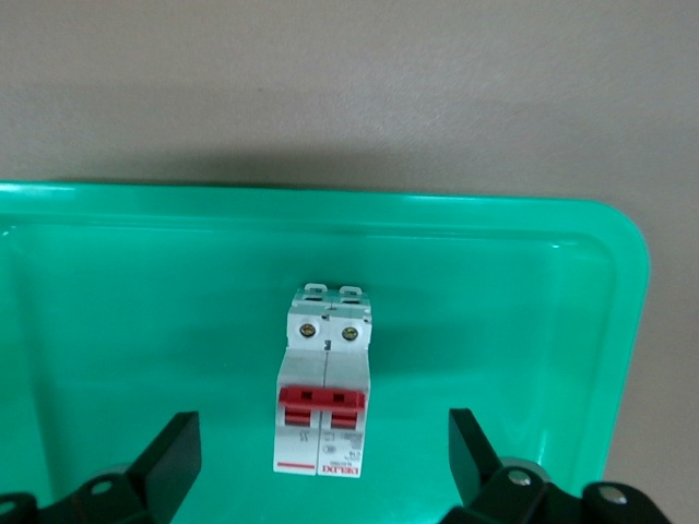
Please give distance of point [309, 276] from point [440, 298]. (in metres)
0.068 m
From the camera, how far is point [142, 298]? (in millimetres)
218 mm
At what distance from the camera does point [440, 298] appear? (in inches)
8.6 in
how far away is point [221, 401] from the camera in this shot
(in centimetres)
23.5 cm
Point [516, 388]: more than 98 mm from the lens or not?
yes
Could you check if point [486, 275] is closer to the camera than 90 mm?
no
